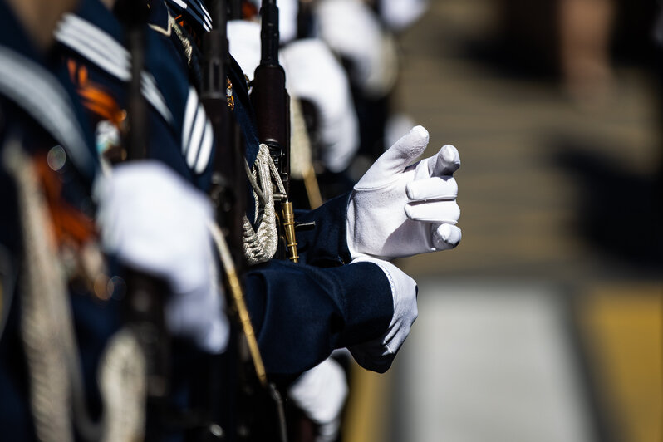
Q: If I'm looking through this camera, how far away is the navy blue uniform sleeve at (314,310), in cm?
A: 161 cm
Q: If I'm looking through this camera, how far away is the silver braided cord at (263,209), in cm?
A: 171 cm
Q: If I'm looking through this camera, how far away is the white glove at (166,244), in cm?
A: 133 cm
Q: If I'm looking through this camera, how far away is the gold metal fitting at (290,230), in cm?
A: 179 cm
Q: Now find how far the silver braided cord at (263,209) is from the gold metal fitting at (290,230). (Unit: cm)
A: 8 cm
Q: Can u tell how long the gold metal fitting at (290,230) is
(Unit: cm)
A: 7 cm
